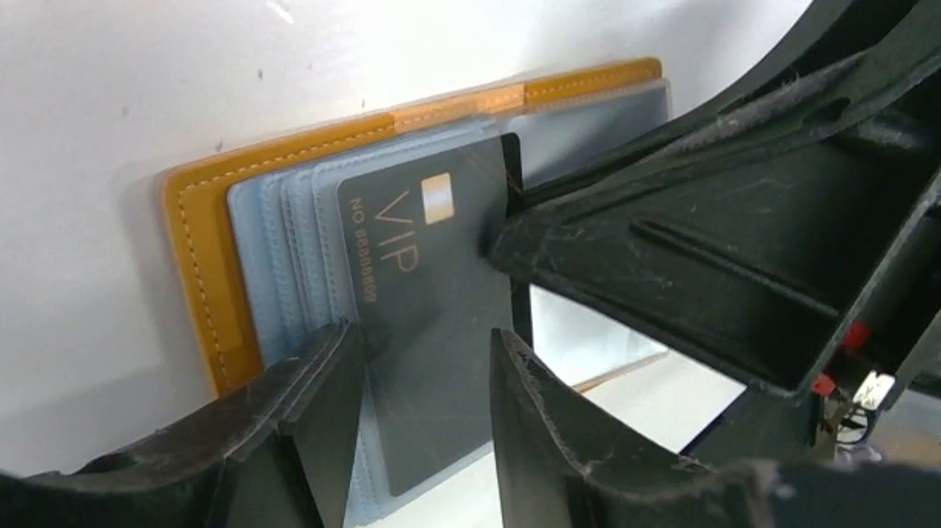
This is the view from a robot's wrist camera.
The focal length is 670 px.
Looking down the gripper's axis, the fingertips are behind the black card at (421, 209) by 30 mm.
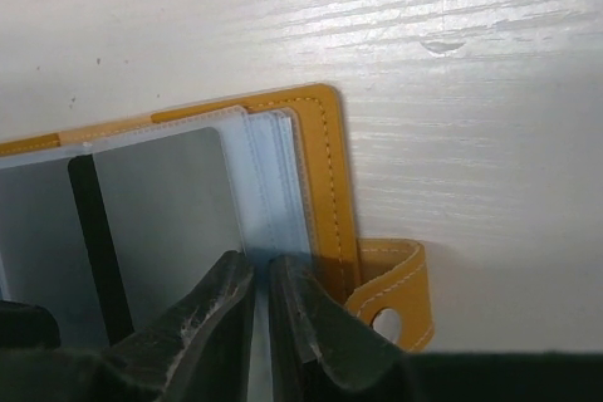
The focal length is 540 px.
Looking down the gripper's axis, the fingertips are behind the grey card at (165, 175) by 30 mm.
